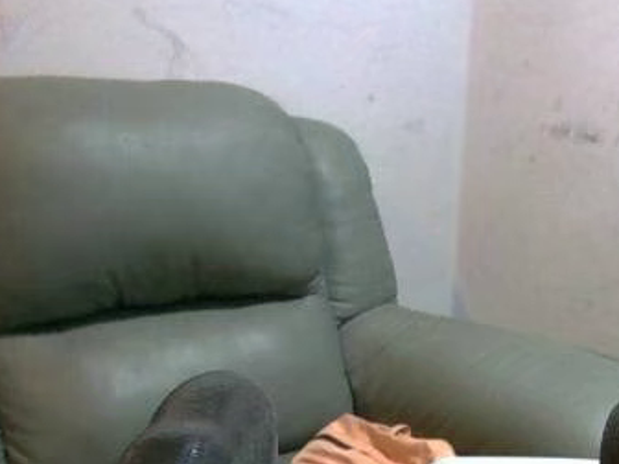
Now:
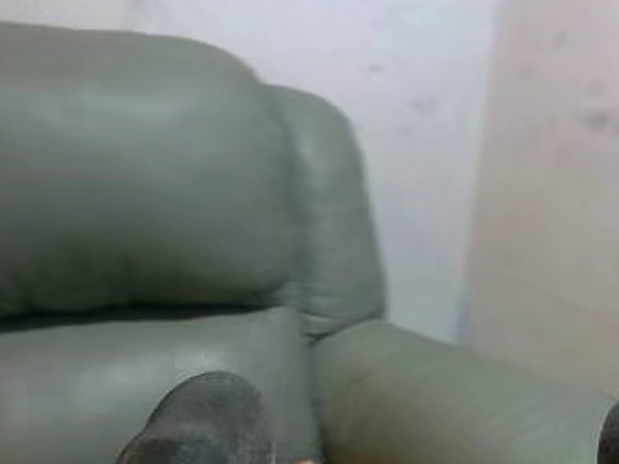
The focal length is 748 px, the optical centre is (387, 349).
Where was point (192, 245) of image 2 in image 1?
[246, 246]
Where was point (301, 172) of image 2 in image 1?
[323, 185]
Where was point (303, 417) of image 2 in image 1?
[339, 381]
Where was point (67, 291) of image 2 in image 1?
[151, 287]
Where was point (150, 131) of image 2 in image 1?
[210, 158]
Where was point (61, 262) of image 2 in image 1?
[147, 264]
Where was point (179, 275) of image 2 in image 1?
[237, 270]
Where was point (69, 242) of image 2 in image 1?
[152, 247]
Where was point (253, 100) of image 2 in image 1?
[283, 129]
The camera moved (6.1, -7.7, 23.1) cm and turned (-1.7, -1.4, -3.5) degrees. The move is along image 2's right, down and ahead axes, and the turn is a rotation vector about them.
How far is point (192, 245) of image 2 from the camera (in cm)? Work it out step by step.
Same point in image 1: (246, 246)
Lens distortion: small
Corrected for the turn = (246, 246) rotated by (1.7, 1.4, 3.5) degrees = (271, 216)
Parallax in x = 271 - 192 = 79 px
Pixels from centre = 271 - 387 = -116 px
Depth = (focal length * move right - pixels from centre * move ahead) / parallax = (748 * 6.1 - (-116) * 23.1) / 79 = (4562.8 - (-2679.6)) / 79 = 7242.4 / 79 = 91.7 cm
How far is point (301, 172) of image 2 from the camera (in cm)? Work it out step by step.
Same point in image 1: (323, 185)
Lens distortion: small
Corrected for the turn = (323, 185) rotated by (1.7, 1.4, 3.5) degrees = (352, 159)
Parallax in x = 352 - 301 = 51 px
Pixels from centre = 352 - 387 = -35 px
Depth = (focal length * move right - pixels from centre * move ahead) / parallax = (748 * 6.1 - (-35) * 23.1) / 51 = (4562.8 - (-808.5)) / 51 = 5371.3 / 51 = 105.3 cm
